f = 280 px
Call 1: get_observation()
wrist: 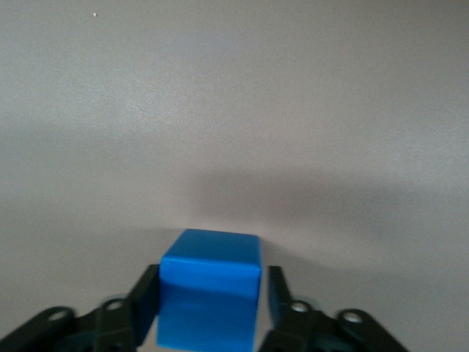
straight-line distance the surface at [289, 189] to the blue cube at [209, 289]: 3.0 in
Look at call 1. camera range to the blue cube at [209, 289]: 5.4 in
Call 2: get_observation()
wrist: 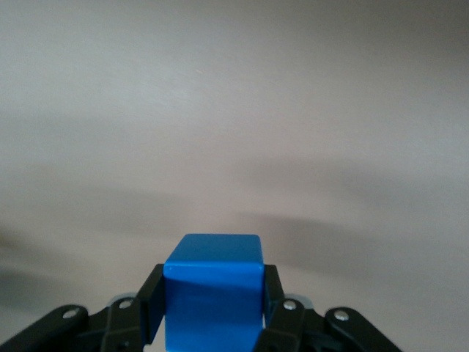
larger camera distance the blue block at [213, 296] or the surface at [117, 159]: the surface at [117, 159]
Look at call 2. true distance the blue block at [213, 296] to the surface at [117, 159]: 9.0 in
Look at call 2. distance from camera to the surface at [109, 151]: 12.4 in
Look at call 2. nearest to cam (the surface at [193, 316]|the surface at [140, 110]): the surface at [193, 316]
